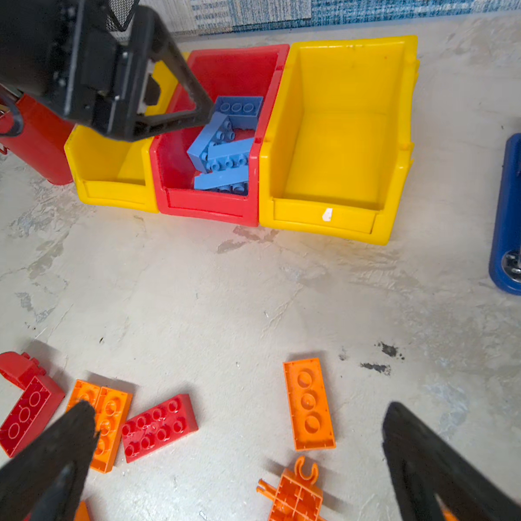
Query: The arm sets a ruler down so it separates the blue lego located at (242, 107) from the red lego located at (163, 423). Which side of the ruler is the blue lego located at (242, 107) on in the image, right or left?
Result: Right
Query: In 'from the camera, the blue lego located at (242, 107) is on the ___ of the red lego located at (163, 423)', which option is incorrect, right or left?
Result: Left
